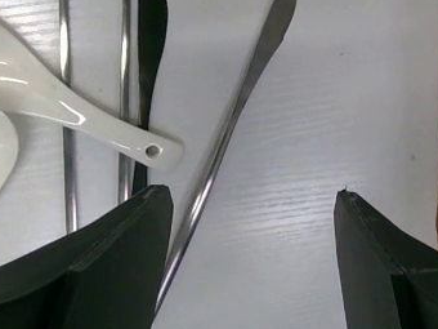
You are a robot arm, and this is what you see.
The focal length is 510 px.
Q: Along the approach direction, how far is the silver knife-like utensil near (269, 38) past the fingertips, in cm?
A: 14.0 centimetres
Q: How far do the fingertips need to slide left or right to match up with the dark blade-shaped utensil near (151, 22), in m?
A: 0.055 metres to the left
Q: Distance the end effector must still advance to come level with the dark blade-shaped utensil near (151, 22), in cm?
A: 12.7 centimetres
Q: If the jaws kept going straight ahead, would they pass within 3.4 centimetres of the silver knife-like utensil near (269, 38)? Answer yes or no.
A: No
